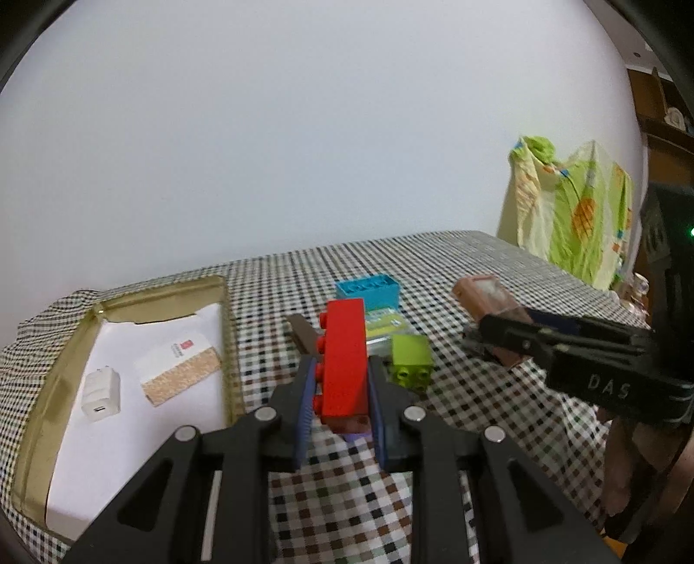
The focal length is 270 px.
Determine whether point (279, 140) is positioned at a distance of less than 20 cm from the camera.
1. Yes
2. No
2
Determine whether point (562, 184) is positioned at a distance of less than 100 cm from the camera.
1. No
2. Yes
2
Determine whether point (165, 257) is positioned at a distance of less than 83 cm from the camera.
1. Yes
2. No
1
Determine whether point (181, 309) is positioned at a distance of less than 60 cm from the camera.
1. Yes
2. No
1
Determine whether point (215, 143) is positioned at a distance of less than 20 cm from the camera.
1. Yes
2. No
2
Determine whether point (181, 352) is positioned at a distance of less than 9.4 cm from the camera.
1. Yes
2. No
2
